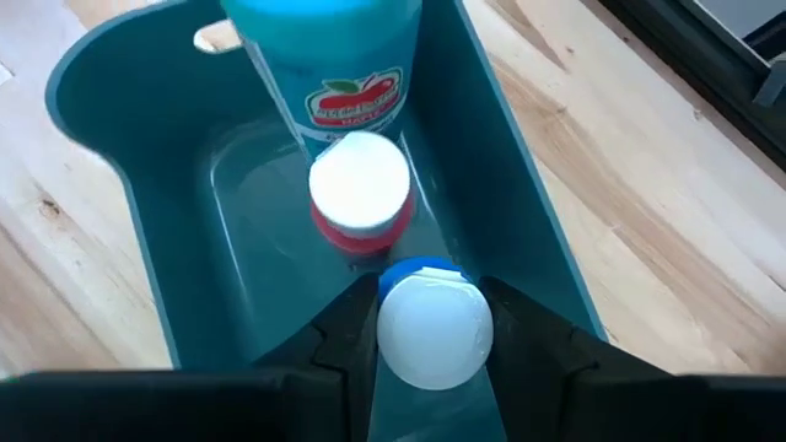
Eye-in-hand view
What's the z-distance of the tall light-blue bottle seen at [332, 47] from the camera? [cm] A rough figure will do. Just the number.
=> 8
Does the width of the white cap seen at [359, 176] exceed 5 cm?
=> No.
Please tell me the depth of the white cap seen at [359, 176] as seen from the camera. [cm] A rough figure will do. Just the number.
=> 10
